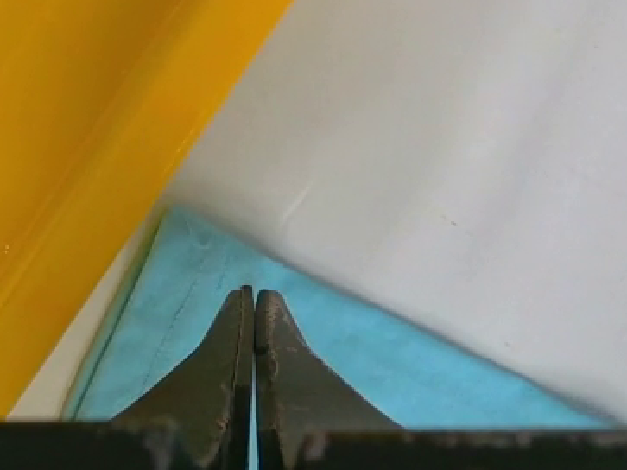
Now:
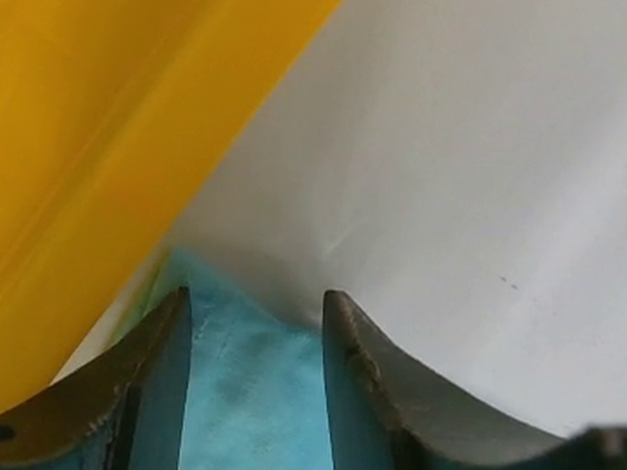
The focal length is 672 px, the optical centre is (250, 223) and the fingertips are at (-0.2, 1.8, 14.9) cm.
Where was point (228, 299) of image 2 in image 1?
[221, 242]
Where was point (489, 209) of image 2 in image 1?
[428, 158]
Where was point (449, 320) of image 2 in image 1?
[400, 246]
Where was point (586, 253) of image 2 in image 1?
[509, 192]
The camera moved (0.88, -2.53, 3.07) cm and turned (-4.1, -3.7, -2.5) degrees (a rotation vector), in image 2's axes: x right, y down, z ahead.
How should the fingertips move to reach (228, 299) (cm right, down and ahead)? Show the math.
Same point in image 1: (221, 242)
Lens distortion: small
Without the rotation = (221, 242) rotated by (4.1, 3.7, 2.5) degrees = (265, 194)
Parallax in y = 194 − 299 = -105 px
Pixels from centre = 194 − 223 = -29 px
Depth = (focal length × move down − pixels from centre × move ahead) ÷ parallax = (672 × (-2.53) − (-29) × 3.07) ÷ (-105) = (-1700.16 − (-89.03)) ÷ (-105) = -1611.13 ÷ (-105) = 15.3 cm
Right of the camera = (x − centre x) × depth ÷ focal length = (228 − 250) × 15.3 ÷ 672 = -0.5 cm
Down from the camera = (y − centre y) × depth ÷ focal length = (299 − 223) × 15.3 ÷ 672 = 1.7 cm
From the fingertips = (right, down, depth) − fingertips = (-0.5, 1.7, 15.3) − (-0.2, 1.8, 14.9) = (-0.3, -0.1, 0.4) cm
Between the fingers? yes
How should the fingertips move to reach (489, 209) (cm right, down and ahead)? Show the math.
Same point in image 1: (428, 158)
Lens distortion: small
Without the rotation = (428, 158) rotated by (4.1, 3.7, 2.5) degrees = (481, 116)
Parallax in y = 116 − 209 = -93 px
Pixels from centre = 116 − 223 = -107 px
Depth = (focal length × move down − pixels from centre × move ahead) ÷ parallax = (672 × (-2.53) − (-107) × 3.07) ÷ (-93) = (-1700.16 − (-328.49)) ÷ (-93) = -1371.67 ÷ (-93) = 14.7 cm
Right of the camera = (x − centre x) × depth ÷ focal length = (489 − 250) × 14.7 ÷ 672 = 5.2 cm
Down from the camera = (y − centre y) × depth ÷ focal length = (209 − 223) × 14.7 ÷ 672 = -0.3 cm
From the fingertips = (right, down, depth) − fingertips = (5.2, -0.3, 14.7) − (-0.2, 1.8, 14.9) = (5.4, -2.1, -0.2) cm
Between the fingers? no
